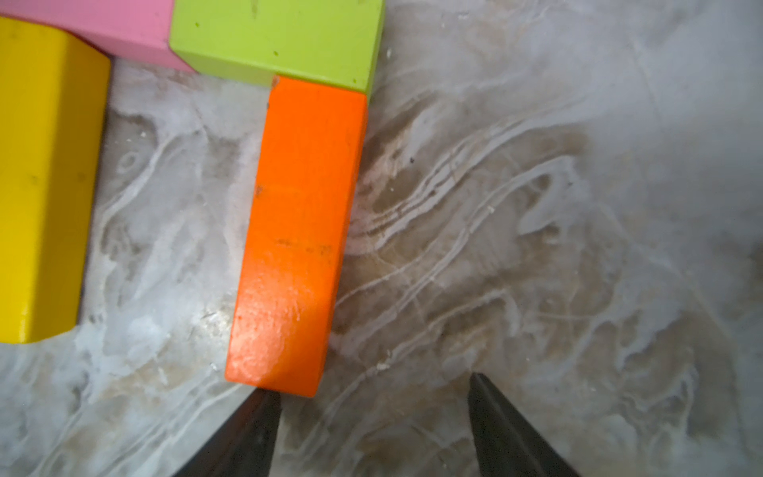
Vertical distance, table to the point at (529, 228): 0.0 centimeters
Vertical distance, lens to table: 9.4 centimeters
